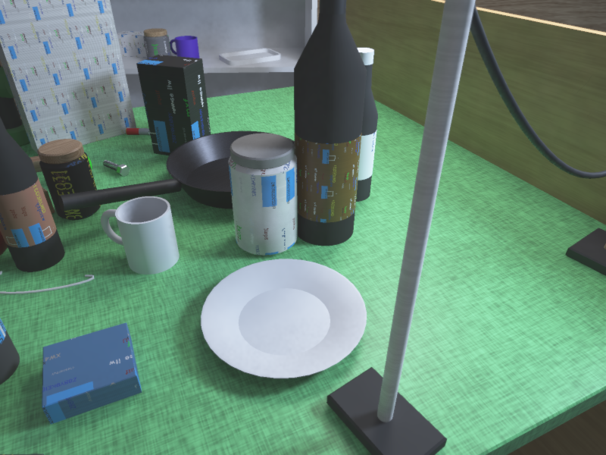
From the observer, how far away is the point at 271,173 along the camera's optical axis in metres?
0.543

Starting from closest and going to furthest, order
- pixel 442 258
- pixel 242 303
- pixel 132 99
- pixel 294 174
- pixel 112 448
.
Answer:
pixel 112 448 < pixel 242 303 < pixel 294 174 < pixel 442 258 < pixel 132 99

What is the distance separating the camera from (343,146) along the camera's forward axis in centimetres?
55.5

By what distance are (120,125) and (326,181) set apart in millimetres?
584

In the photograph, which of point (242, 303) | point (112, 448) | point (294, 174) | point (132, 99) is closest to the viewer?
point (112, 448)

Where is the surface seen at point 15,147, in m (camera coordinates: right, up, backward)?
(-0.333, 0.093, -0.520)

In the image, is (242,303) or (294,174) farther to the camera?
(294,174)

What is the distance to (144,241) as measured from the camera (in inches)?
21.79

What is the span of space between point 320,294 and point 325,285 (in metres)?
0.014

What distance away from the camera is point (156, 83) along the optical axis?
800mm

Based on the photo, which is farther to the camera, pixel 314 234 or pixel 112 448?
pixel 314 234

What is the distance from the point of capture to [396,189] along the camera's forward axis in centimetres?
77.2

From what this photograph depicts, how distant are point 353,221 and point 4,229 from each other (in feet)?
1.474

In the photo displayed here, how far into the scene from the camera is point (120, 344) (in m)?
0.451

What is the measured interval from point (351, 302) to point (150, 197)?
29.5cm

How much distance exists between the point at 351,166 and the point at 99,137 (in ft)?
2.008

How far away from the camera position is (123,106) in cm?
94.3

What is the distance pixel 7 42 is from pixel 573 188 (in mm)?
970

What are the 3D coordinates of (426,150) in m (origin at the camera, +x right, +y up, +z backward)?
(0.070, 0.043, -0.253)

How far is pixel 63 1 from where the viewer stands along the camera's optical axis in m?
0.792

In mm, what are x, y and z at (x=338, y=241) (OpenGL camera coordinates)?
(51, -20, -637)

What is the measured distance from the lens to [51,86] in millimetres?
834

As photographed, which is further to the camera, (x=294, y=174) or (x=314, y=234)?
(x=314, y=234)
